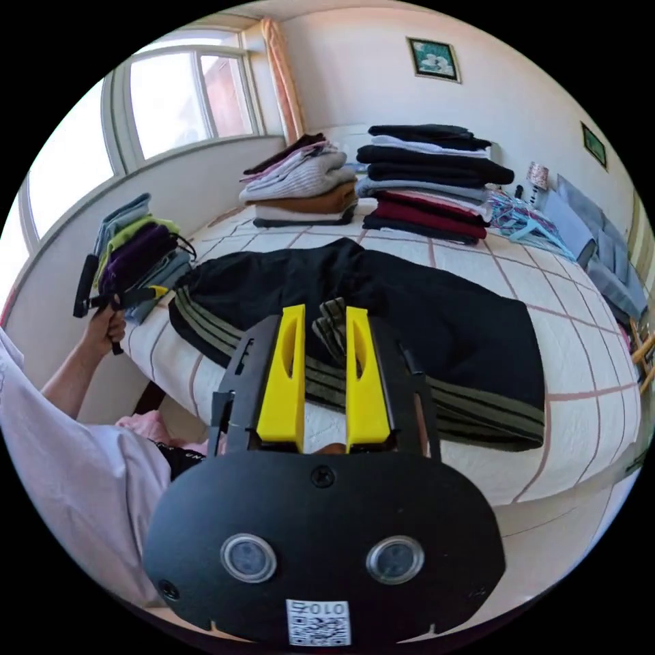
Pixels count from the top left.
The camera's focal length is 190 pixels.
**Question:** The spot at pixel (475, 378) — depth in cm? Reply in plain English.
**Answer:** Seen from the camera, the spot at pixel (475, 378) lies at a depth of 19.4 centimeters.

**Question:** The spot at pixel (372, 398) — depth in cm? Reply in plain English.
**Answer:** Seen from the camera, the spot at pixel (372, 398) lies at a depth of 7.1 centimeters.

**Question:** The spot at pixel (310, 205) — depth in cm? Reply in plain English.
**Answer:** Seen from the camera, the spot at pixel (310, 205) lies at a depth of 50.6 centimeters.

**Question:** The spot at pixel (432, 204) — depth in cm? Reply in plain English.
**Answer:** Seen from the camera, the spot at pixel (432, 204) lies at a depth of 37.2 centimeters.

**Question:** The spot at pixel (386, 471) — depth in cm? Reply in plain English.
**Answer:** Seen from the camera, the spot at pixel (386, 471) lies at a depth of 4.5 centimeters.

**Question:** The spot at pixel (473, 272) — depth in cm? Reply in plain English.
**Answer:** Seen from the camera, the spot at pixel (473, 272) lies at a depth of 33.3 centimeters.

